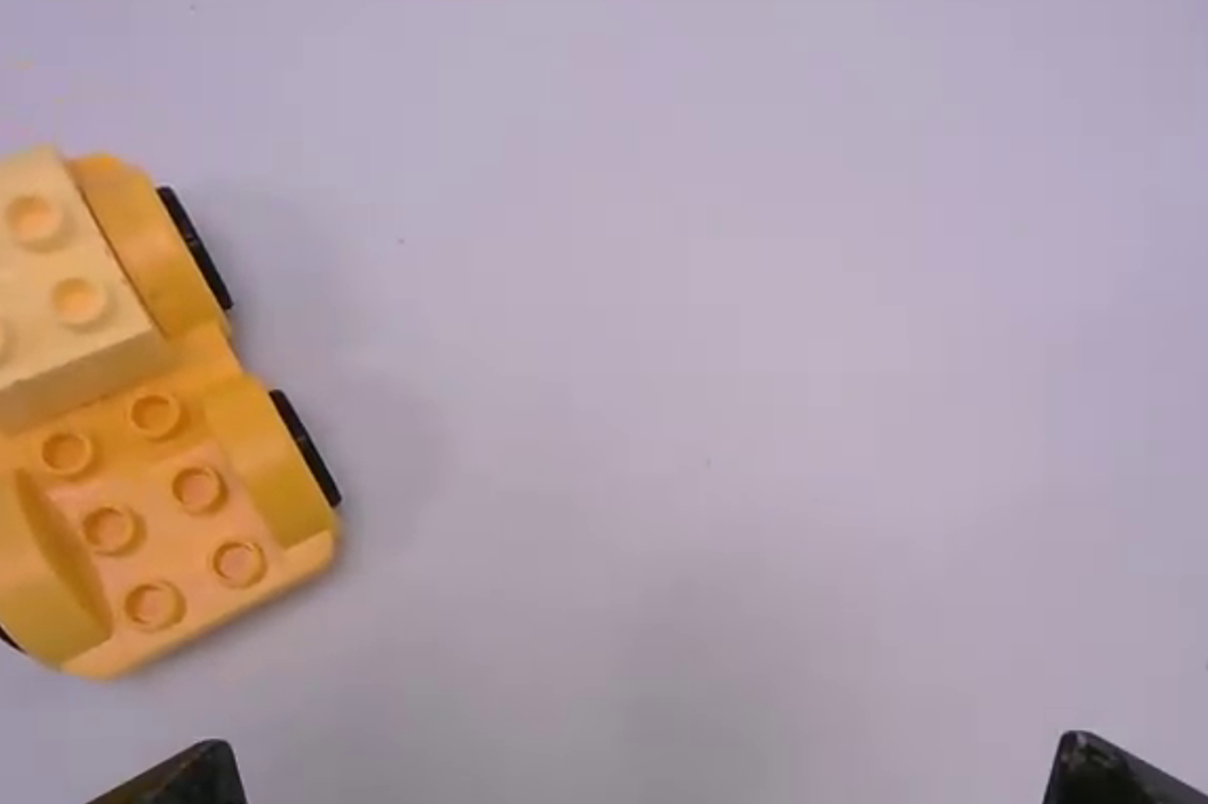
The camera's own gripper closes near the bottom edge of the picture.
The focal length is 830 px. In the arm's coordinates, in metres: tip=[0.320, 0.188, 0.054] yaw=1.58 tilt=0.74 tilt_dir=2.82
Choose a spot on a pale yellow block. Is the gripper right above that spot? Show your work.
Pale yellow block: at (47, 285)
Spot straight below the gripper: (533, 738)
Offset right in the picture ≈ -0.090 m
Offset up in the picture ≈ 0.078 m
Picture right, in the arm's axes = (cos(yaw), sin(yaw)) = (cos(1.58), sin(1.58)) = (-0.009, 1.000)
Picture up, in the arm's axes = (-sin(yaw), cos(yaw)) = (-1.000, -0.009)
Move = offset right × picture right + offset up × picture up = -0.090 × (-0.009, 1.000) + 0.078 × (-1.000, -0.009) = (-0.077, -0.091) m
Goal = tip + move = (0.320, 0.188) + (-0.077, -0.091) = (0.243, 0.097) m
Length of the move = √((-0.077)² + (-0.091)²) = 0.119 m
Lined up (within 0.02 m)? 0.119 ≥ 0.02, so no
